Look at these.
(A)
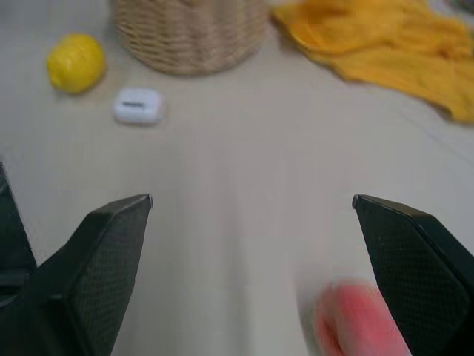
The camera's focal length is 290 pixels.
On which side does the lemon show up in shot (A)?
left

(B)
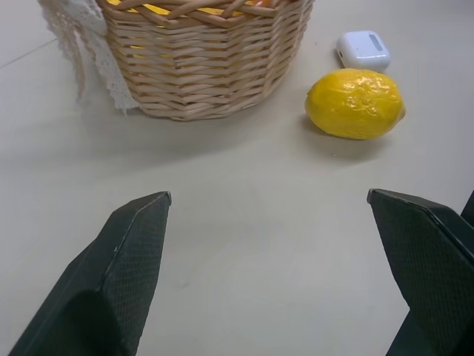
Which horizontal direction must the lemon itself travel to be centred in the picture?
left

